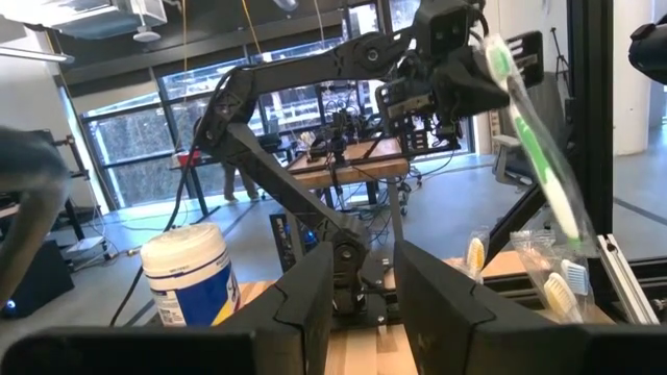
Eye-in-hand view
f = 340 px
Question: Does the camera see pixel [287, 185] at a greater distance than pixel [218, 61]? Write 1 for yes and 0 for no.
Answer: 0

Question: How far off is pixel [490, 189] from whoever took this picture?
Answer: 3.61 m

Question: How far is pixel [137, 84] beyond pixel [232, 232] as seen from the camera?
Answer: 0.98 m

Question: i need the depth for pixel [218, 151]
Answer: 0.49 m

Question: For the log: distance between pixel [287, 185] and pixel [218, 151]?
Answer: 0.11 m

Question: What's the as-the-crow-flies distance from pixel [137, 84] to pixel [232, 232]?
Answer: 2.78 m

Question: Report the depth value at pixel [352, 316].
Answer: 0.53 m

